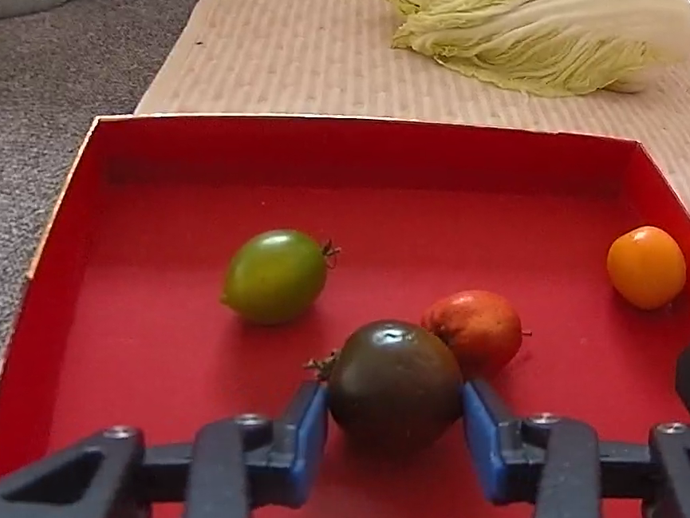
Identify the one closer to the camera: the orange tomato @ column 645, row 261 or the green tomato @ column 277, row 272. The green tomato.
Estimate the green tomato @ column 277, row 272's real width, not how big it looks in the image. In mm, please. 30 mm.
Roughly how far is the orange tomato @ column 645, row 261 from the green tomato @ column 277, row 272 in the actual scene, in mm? 137 mm.
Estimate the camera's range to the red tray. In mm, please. 183 mm.
